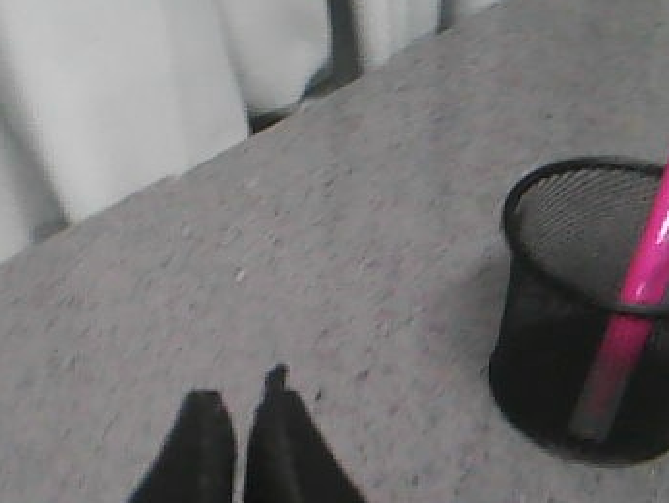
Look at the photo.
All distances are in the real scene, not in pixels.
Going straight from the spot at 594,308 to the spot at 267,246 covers 19.7 cm.
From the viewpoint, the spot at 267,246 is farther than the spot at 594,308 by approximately 15.1 cm.
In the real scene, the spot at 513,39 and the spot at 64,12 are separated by 31.5 cm, point to point.
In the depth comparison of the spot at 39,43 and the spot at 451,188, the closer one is the spot at 39,43.
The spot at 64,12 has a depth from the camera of 43.5 cm.
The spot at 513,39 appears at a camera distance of 63.3 cm.
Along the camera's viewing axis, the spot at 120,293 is 47.0 cm out.
